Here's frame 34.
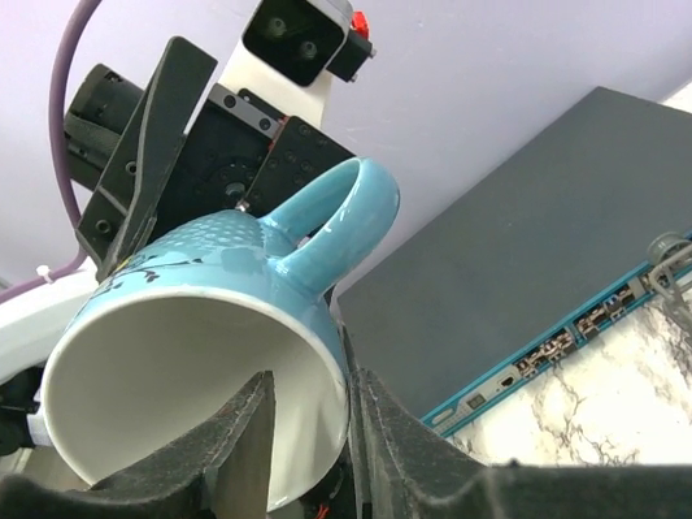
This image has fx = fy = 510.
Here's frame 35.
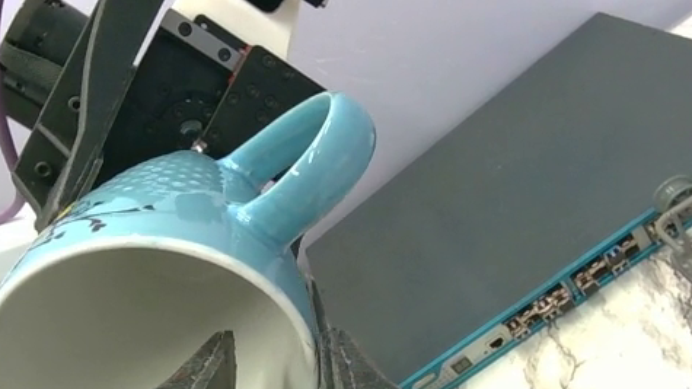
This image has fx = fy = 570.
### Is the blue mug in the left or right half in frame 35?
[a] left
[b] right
[a] left

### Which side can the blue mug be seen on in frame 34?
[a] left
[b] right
[a] left

